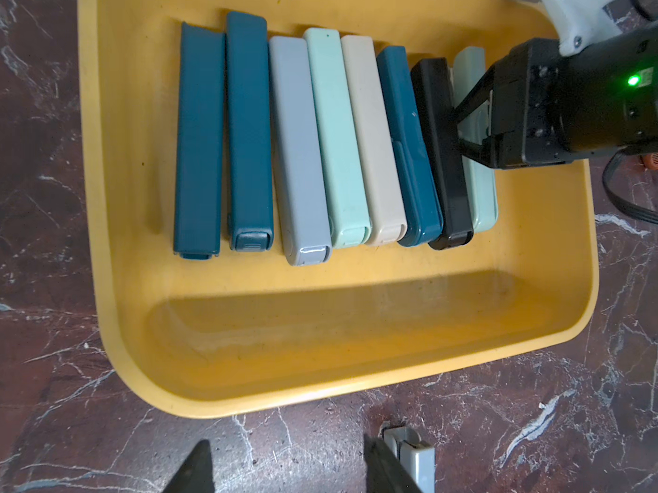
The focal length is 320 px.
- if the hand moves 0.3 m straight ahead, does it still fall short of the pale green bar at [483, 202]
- No
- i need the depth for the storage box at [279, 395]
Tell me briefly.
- Its depth is about 0.161 m.
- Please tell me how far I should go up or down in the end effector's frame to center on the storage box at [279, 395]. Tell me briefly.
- Move 0.037 m down.
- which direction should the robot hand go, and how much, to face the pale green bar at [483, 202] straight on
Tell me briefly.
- The offset is 0.159 m right and 0.020 m up.
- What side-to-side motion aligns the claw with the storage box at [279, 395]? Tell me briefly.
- From here, 0.005 m left.
